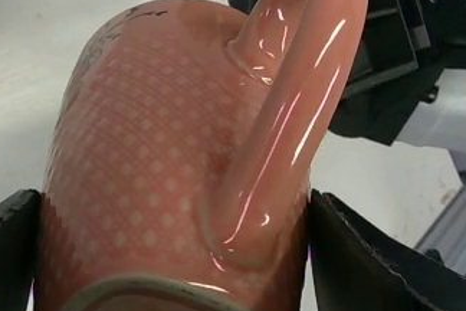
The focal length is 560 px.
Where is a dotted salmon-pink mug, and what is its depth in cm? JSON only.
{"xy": [200, 102], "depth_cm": 13.3}
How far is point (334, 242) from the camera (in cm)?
11.8
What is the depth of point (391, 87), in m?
0.324
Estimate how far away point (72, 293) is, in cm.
11.2
